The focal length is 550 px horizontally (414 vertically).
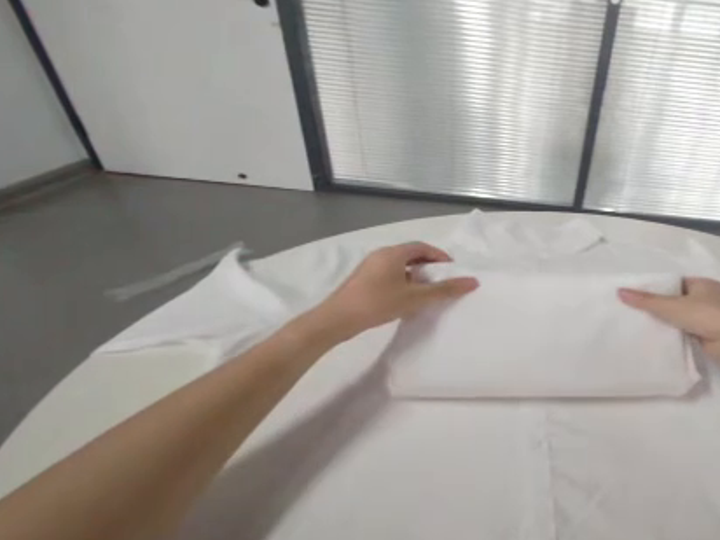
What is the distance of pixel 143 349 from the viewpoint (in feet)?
1.91

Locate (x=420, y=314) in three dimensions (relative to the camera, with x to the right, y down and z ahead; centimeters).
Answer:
(4.9, 4.8, 47.3)

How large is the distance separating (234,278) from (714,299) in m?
0.49

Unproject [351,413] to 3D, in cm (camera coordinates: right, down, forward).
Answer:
(-0.3, 14.4, 45.6)

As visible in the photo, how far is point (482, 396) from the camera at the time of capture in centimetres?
44.5

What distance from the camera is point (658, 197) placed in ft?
9.83

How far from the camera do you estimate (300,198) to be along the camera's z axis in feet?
8.56

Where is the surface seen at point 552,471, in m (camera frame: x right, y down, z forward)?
(0.128, 0.187, 0.371)

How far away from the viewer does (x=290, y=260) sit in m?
0.69

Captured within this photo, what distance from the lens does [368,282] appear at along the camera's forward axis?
0.45 m

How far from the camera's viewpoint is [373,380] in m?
0.48

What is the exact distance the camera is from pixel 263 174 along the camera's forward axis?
2.63 metres

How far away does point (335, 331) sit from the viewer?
1.386 feet
